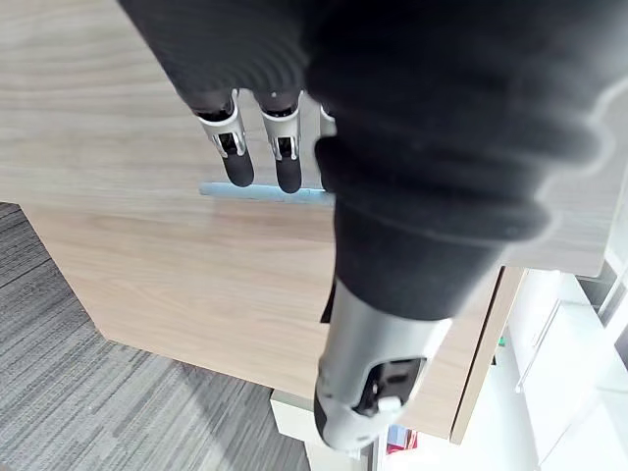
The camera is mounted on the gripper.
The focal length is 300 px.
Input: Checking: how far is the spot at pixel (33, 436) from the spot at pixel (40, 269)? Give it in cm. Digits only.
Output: 36.6
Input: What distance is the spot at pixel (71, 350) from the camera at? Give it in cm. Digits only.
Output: 70.1
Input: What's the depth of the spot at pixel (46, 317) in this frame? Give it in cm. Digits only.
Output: 64.6
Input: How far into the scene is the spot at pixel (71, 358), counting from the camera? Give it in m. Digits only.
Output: 0.703
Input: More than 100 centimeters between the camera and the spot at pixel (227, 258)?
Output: No.
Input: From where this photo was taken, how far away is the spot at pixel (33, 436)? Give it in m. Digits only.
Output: 0.637
